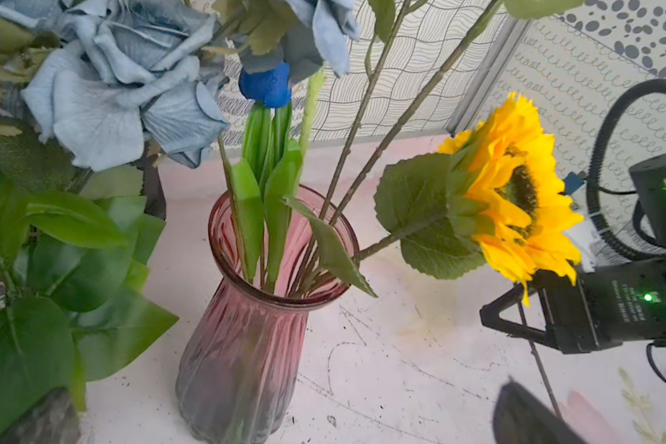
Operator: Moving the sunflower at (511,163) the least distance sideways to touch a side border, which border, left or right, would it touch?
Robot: Right
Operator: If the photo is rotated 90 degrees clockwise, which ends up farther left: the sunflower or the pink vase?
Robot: The pink vase
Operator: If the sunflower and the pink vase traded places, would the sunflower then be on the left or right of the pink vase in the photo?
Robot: Left
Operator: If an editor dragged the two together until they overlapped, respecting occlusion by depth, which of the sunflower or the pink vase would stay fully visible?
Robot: The sunflower
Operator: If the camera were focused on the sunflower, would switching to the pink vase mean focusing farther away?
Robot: Yes
